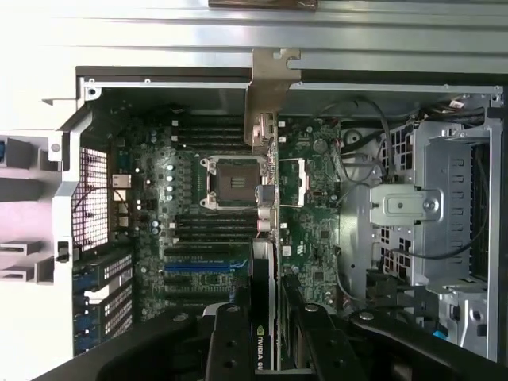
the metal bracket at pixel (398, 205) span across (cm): 4.8
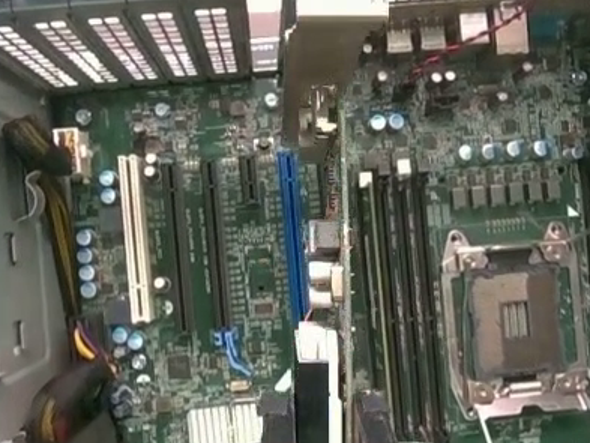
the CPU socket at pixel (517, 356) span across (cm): 7.6
